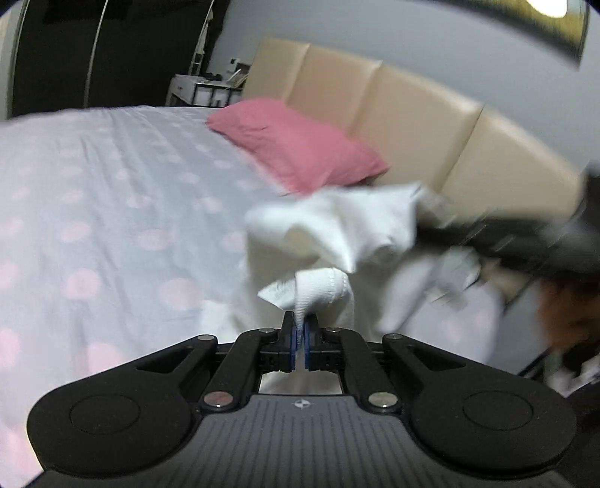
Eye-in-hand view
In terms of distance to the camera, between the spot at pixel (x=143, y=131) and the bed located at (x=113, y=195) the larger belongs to the spot at pixel (x=143, y=131).
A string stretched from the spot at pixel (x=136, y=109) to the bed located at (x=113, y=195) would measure 95.5 centimetres.
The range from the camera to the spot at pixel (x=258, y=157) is 99.6 centimetres.
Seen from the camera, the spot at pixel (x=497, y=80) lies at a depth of 72.8 centimetres.
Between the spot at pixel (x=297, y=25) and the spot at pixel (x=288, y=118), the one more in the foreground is the spot at pixel (x=288, y=118).
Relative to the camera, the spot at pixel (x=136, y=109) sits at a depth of 116.2 centimetres.
